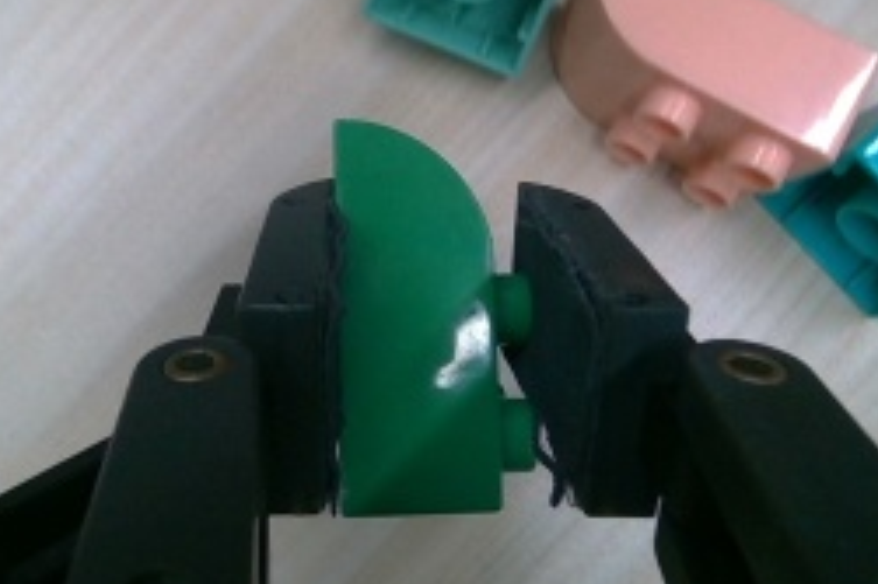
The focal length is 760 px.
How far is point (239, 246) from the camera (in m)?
0.14
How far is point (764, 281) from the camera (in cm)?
14.2
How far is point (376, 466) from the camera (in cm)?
8.7
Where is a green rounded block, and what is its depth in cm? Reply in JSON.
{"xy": [435, 431], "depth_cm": 8.8}
